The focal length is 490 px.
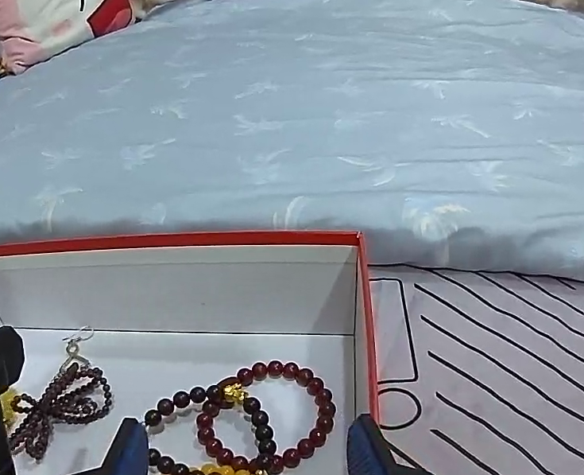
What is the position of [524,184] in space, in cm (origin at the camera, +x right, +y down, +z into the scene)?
(16.3, -4.2, 32.0)

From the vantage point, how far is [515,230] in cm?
27.6

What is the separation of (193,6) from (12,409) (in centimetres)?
89.3

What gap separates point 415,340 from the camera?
25.1cm

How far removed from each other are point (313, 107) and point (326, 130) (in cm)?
5.2

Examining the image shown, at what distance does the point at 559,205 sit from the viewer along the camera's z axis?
0.974 feet

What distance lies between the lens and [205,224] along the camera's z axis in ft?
0.979

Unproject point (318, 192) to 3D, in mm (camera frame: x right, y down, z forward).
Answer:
(17, -28, 313)

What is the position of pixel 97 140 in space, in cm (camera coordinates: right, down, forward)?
(-17.2, -9.2, 41.5)

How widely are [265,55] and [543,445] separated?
1.774 ft

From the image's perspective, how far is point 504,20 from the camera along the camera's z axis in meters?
0.756

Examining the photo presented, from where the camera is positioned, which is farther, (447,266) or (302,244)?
(447,266)

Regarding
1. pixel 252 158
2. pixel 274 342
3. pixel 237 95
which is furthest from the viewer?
pixel 237 95

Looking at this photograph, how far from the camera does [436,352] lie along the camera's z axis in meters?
0.244

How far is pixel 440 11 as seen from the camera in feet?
2.603

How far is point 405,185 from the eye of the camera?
12.43 inches

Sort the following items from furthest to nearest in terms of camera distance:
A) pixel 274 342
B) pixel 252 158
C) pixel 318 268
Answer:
1. pixel 252 158
2. pixel 274 342
3. pixel 318 268

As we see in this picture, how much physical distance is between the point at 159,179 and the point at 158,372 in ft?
0.505

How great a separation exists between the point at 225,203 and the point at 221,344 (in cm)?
9.5

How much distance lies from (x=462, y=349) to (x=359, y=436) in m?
0.156

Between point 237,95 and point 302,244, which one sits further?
point 237,95

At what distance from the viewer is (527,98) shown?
1.534 feet

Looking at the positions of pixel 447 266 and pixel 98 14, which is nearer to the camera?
pixel 447 266
